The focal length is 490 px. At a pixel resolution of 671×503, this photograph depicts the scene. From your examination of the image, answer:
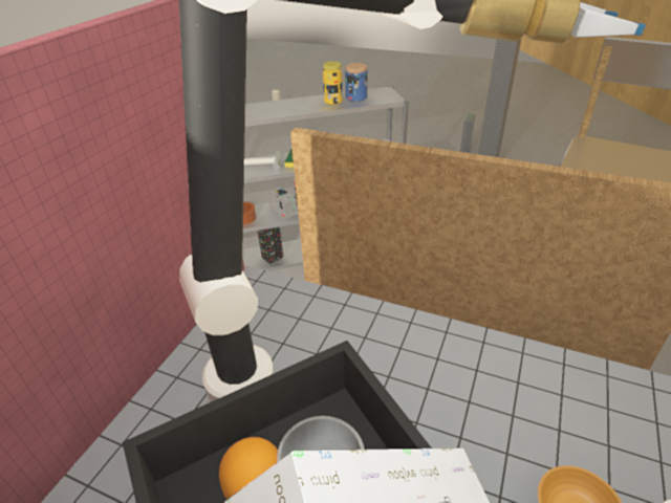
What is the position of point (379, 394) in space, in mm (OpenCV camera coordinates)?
(46, 152, 516)

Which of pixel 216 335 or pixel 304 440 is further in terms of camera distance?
pixel 216 335

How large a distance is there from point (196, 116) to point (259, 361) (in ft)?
1.074

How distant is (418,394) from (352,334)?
12.9 cm

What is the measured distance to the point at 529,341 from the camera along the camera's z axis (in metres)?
0.665

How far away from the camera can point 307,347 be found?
669 millimetres

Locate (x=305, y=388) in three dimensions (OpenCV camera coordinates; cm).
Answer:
(-3.5, 16.0, 56.8)

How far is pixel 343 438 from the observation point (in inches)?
18.32

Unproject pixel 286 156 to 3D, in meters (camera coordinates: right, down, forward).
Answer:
(-0.197, -0.384, 1.964)

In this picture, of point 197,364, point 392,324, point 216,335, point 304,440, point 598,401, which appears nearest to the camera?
point 304,440

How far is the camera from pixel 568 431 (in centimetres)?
55.7

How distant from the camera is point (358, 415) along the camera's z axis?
0.579m

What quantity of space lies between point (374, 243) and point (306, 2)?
56.6 centimetres

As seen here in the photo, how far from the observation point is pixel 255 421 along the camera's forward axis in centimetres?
55.4

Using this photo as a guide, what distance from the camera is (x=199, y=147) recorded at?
0.408 m

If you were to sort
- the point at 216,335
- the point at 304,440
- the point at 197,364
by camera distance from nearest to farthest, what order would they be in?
the point at 304,440, the point at 216,335, the point at 197,364

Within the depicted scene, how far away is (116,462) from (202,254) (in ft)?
0.898

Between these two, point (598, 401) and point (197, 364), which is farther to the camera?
point (197, 364)

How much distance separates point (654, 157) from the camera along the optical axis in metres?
1.860

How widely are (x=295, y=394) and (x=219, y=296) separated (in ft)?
0.536

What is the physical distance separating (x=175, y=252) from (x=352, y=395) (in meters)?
0.302

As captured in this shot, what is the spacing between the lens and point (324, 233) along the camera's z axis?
98.7cm

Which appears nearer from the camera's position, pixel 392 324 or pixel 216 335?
pixel 216 335
